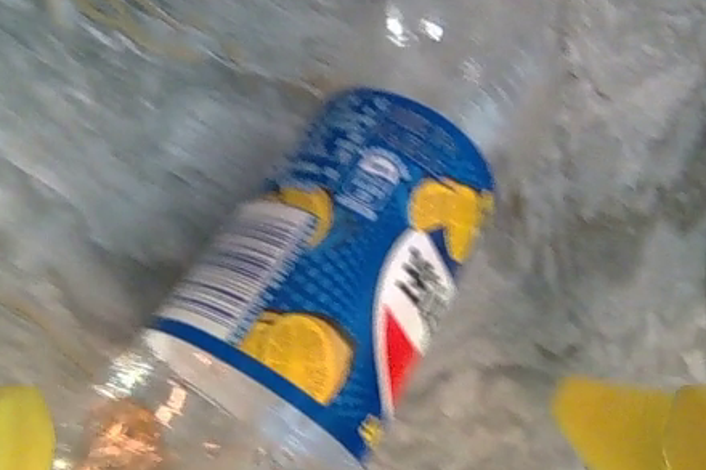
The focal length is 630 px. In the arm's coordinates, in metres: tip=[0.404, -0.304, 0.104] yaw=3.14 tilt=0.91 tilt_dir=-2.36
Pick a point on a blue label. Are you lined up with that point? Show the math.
Blue label: at (320, 292)
Going straight down, the gripper lands at: (127, 363)
Gap right in the image ≈ 0.017 m
Gap up in the image ≈ 0.019 m
Image right, in the arm's axes = (cos(yaw), sin(yaw)) = (cos(3.14), sin(3.14)) = (-1.000, 0.002)
Image up, in the arm's axes = (-sin(yaw), cos(yaw)) = (-0.002, -1.000)
Move = gap right × image right + gap up × image up = 0.017 × (-1.000, 0.002) + 0.019 × (-0.002, -1.000) = (-0.017, -0.019) m
Goal = tip + move = (0.404, -0.304) + (-0.017, -0.019) = (0.387, -0.323) m
Distance to move = √((-0.017)² + (-0.019)²) = 0.025 m
Lined up (within 0.02 m)? 0.025 ≥ 0.02, so no
